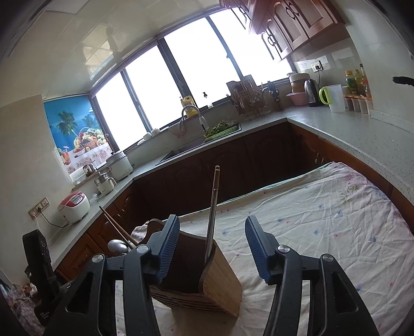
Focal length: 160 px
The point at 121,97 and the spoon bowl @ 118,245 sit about 7 feet from each other.
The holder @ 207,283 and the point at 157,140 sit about 6 feet from each other.
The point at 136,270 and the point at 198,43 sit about 7 feet from each other.
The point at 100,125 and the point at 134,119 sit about 2 feet from each other.
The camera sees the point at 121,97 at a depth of 6 feet.
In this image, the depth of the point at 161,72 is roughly 5 feet.
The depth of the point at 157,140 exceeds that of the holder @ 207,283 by 5 feet.
